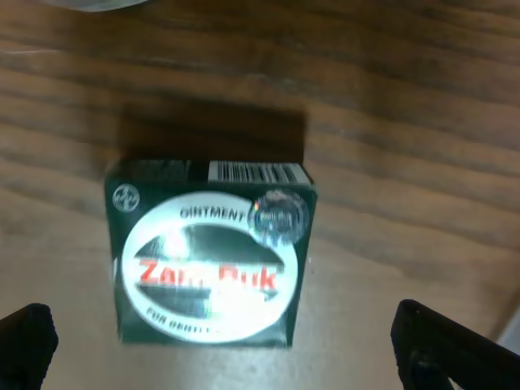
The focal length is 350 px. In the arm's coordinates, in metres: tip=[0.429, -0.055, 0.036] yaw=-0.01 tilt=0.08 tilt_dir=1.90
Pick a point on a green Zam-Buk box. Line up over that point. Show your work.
Green Zam-Buk box: pixel (210, 218)
Spot straight below the gripper: (214, 282)
Gap right in the image ≈ -0.001 m
Gap up in the image ≈ 0.022 m
Image right, in the arm's axes = (cos(yaw), sin(yaw)) = (cos(-0.01), sin(-0.01)) = (1.000, -0.010)
Image up, in the arm's axes = (-sin(yaw), cos(yaw)) = (0.010, 1.000)
Move = gap right × image right + gap up × image up = -0.001 × (1.000, -0.010) + 0.022 × (0.010, 1.000) = (-0.001, 0.022) m
New position = tip + move = (0.429, -0.055) + (-0.001, 0.022) = (0.428, -0.033) m
Length of the move = √((-0.001)² + 0.022²) = 0.022 m
Lined up before moving (within 0.02 m)? 0.022 ≥ 0.02, so no
